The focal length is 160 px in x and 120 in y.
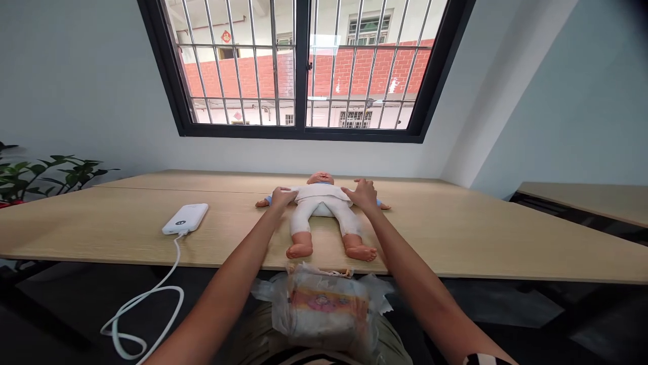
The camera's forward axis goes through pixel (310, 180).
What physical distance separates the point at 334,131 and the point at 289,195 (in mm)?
735

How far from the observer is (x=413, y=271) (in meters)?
0.263

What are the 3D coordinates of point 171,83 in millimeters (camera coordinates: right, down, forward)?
(-702, -655, 809)

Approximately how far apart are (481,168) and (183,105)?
5.384 ft

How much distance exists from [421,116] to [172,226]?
125.5cm

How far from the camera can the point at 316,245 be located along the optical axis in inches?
15.19

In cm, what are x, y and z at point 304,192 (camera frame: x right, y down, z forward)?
(-1.9, 5.2, 55.7)

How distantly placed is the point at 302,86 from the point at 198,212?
897mm

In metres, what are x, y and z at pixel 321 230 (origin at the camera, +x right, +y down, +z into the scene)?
(0.032, 0.177, 0.438)

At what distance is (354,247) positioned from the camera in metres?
0.331

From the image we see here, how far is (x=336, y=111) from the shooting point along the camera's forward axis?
433.4 cm

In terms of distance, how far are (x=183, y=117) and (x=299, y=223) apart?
1.049 metres

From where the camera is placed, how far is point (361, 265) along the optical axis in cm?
31.6

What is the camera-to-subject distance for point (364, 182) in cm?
44.6

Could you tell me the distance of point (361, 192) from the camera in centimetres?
41.3

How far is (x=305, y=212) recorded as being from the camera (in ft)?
1.404

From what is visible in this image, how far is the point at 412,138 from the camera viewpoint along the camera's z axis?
951mm
